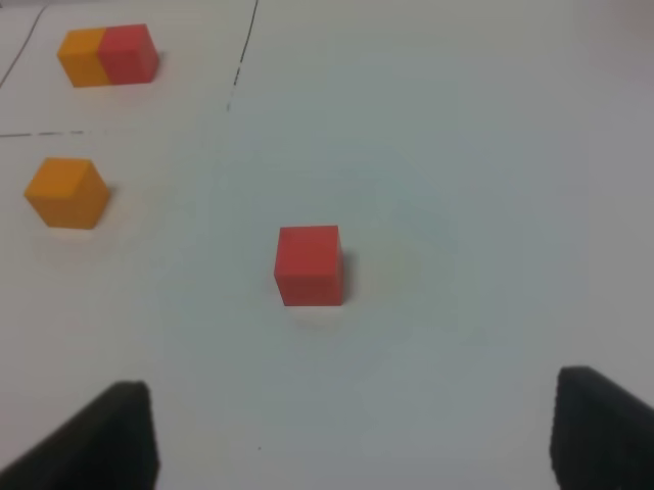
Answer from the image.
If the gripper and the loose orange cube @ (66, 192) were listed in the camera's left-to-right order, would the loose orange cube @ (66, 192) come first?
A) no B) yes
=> B
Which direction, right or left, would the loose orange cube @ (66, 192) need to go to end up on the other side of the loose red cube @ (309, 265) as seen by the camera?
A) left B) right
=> B
